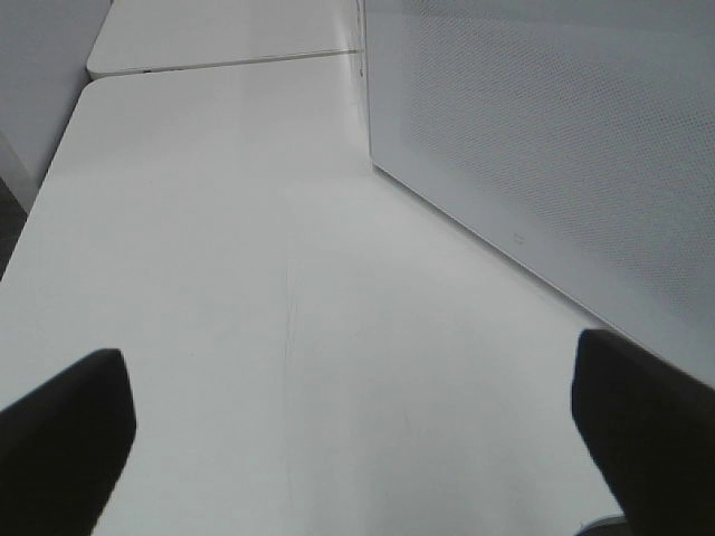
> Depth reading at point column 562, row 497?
~34.1 centimetres
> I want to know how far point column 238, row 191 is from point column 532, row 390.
~33.4 centimetres
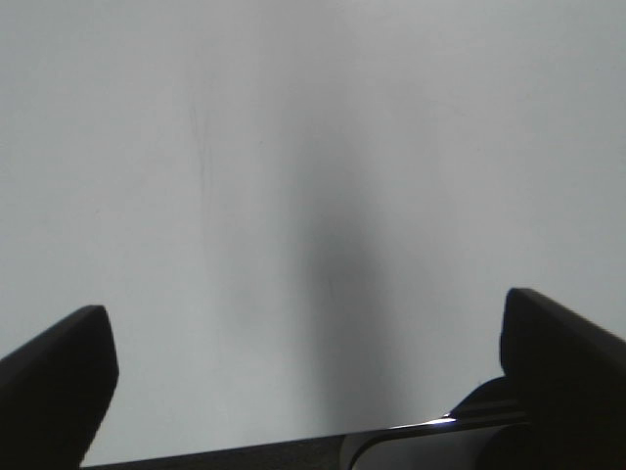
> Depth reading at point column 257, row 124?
~36.2 centimetres
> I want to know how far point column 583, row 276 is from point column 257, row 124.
~26.4 centimetres
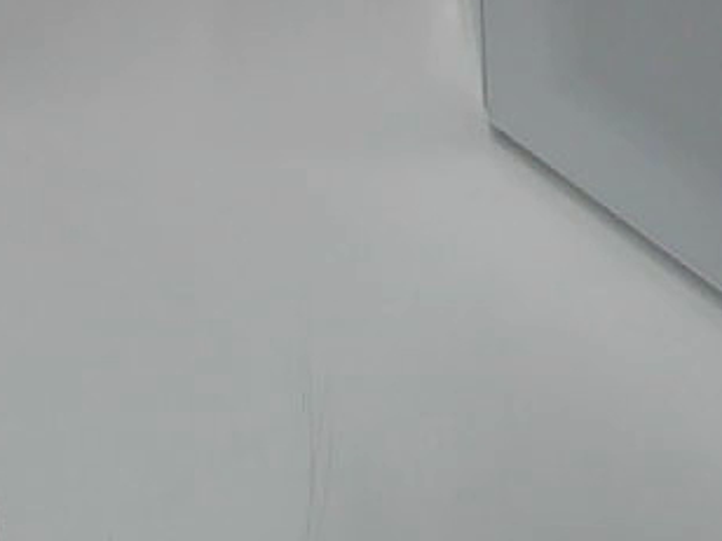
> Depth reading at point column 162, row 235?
~54.5 centimetres
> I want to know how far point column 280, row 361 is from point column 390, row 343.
~4.6 centimetres
